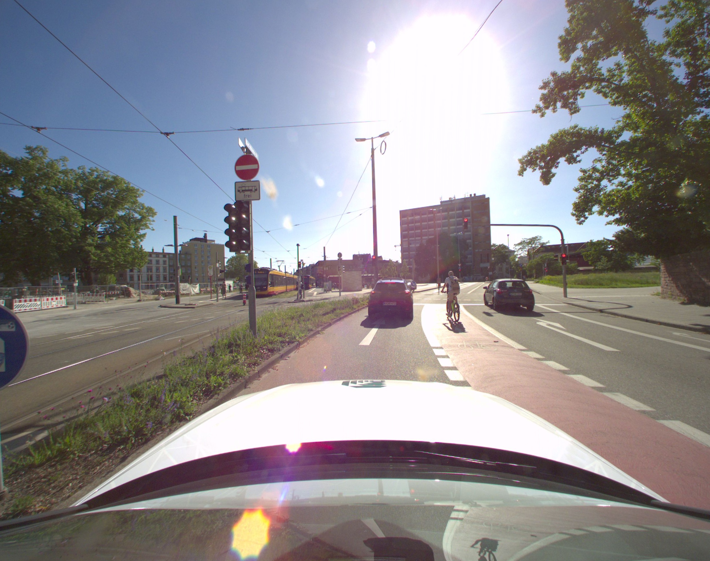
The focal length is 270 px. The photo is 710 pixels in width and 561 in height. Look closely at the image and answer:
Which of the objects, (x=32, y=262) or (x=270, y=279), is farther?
(x=32, y=262)

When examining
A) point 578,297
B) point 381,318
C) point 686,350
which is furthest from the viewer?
point 578,297

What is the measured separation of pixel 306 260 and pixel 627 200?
912 inches

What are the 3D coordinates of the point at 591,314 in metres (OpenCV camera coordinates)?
(9.48, 1.45, 10.87)

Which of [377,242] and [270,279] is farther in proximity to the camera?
[270,279]

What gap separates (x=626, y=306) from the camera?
12.2 m

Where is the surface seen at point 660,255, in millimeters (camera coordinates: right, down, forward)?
(17011, -1313, 15047)

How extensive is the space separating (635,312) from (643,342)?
6.15 metres

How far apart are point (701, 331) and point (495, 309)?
246 inches

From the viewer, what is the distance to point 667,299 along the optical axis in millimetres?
13976

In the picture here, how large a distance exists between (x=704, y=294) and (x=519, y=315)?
8.73 meters

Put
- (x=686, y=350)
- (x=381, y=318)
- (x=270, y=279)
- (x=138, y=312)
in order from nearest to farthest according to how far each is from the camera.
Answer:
(x=686, y=350) → (x=381, y=318) → (x=138, y=312) → (x=270, y=279)

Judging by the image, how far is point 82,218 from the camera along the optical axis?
42.1 m

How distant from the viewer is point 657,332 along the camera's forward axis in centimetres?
735

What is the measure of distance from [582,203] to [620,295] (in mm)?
8775

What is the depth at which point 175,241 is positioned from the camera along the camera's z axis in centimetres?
2184

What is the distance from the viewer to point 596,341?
6297 mm

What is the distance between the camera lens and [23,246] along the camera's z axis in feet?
115

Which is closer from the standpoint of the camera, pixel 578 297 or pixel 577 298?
pixel 577 298

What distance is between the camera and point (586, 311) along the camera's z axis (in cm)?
1185

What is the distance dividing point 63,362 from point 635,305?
2020cm

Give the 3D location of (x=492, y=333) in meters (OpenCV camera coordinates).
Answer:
(3.66, 1.50, 7.35)

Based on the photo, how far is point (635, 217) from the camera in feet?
48.3
